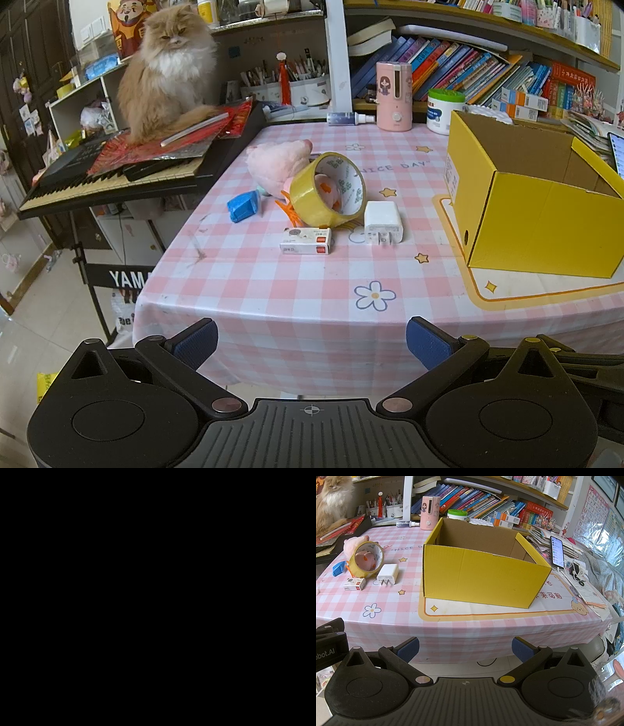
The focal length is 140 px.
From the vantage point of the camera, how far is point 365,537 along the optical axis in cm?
30.7

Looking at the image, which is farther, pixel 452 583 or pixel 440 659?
pixel 440 659

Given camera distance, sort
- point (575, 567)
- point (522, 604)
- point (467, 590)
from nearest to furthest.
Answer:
point (467, 590) < point (522, 604) < point (575, 567)

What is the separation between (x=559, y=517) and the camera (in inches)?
27.27

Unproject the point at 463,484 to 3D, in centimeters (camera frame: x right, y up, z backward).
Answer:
(-0.2, 61.4, -55.2)

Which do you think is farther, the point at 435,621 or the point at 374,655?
the point at 435,621

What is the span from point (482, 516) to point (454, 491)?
215 millimetres

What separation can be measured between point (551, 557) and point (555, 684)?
2.164ft

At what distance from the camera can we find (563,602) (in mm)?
381

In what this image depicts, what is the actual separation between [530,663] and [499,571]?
0.685 feet

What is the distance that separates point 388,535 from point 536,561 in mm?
565

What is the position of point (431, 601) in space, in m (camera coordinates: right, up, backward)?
(-0.067, 0.006, -0.292)

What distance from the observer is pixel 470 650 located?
1.057ft

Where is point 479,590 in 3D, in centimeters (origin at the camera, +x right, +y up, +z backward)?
(3.0, 2.8, -28.6)

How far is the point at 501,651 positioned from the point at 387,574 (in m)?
0.336

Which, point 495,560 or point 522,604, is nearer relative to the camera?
point 495,560

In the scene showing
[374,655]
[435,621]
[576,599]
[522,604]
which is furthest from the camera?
[576,599]

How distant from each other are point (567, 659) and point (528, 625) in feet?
0.801

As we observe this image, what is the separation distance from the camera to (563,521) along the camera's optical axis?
0.665 meters

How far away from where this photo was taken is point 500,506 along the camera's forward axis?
672 mm

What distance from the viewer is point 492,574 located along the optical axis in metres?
0.259

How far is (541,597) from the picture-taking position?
372 mm

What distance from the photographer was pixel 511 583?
10.79 inches
